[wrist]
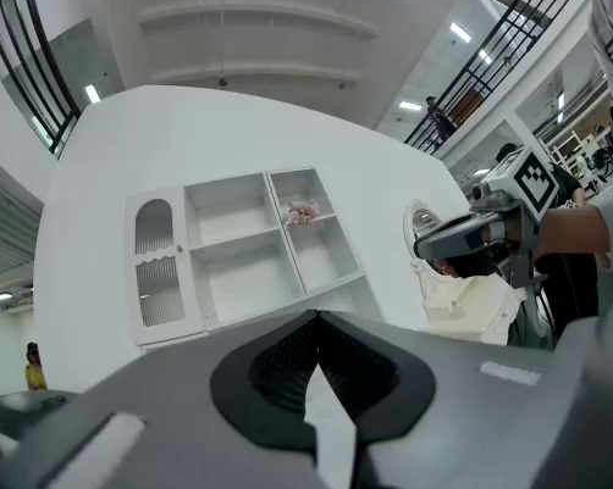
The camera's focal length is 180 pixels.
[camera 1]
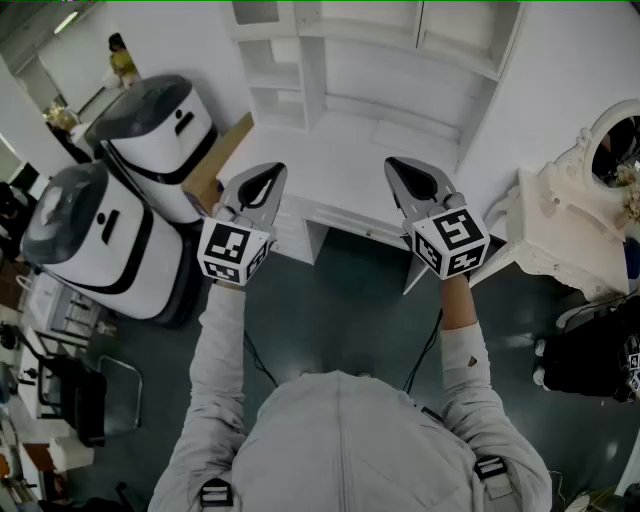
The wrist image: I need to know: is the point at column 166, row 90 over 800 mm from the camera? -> yes
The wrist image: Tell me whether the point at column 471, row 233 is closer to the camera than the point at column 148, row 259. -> yes
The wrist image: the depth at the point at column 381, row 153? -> about 1507 mm
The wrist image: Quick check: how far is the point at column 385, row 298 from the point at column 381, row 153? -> about 1284 mm
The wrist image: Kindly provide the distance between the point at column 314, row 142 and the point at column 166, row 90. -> about 1644 mm
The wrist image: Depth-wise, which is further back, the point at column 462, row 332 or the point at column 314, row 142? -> the point at column 314, row 142
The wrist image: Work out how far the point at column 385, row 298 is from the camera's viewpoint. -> about 1053 mm
